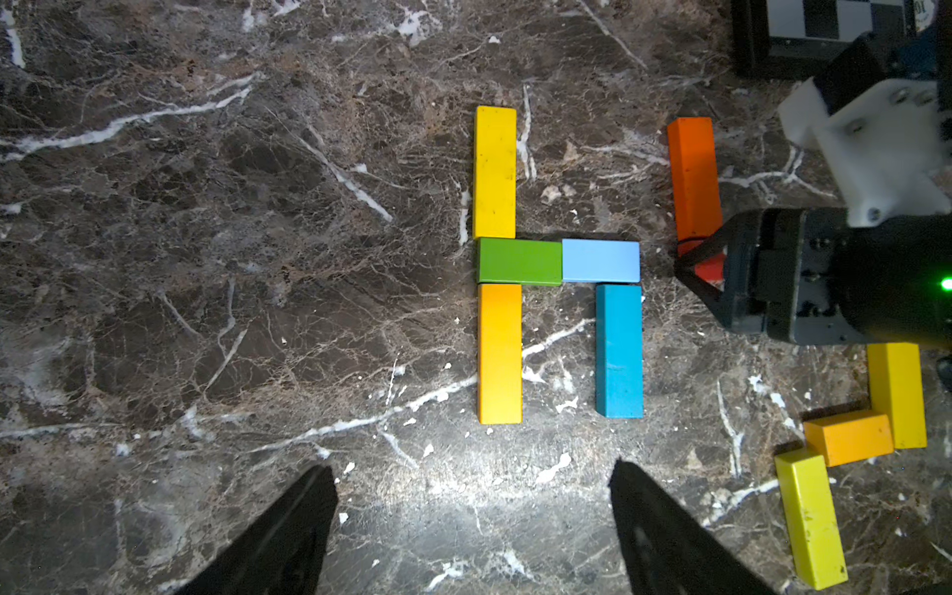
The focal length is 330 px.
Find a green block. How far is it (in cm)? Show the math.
Position in the image: (513, 261)
Edge pixels: (478, 260), (562, 263)
Size in the image = √((562 - 478)² + (263 - 260)²) = 84 px
Real size ≈ 6.0 cm
Distance from the camera = focal length × real size / size in the image = 330 × 6.0 / 84 = 23.6 cm
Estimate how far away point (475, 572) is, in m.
0.235
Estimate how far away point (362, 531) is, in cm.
22.8
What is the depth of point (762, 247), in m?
0.185
